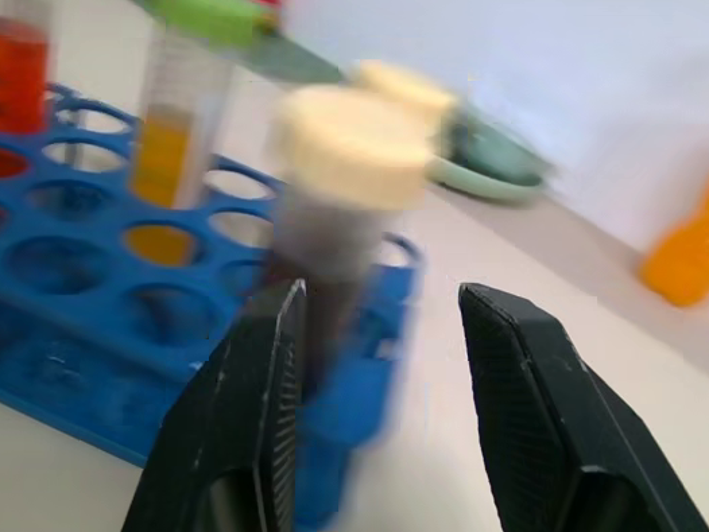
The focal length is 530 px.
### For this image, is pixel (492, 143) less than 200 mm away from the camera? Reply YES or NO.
NO.

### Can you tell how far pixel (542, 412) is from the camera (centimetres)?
About 6.4 cm.

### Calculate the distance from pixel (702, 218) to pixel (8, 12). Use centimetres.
About 48.7 cm.

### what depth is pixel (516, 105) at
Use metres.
About 0.600 m.

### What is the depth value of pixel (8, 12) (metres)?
About 0.172 m.

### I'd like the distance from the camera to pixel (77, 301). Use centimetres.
About 13.6 cm.

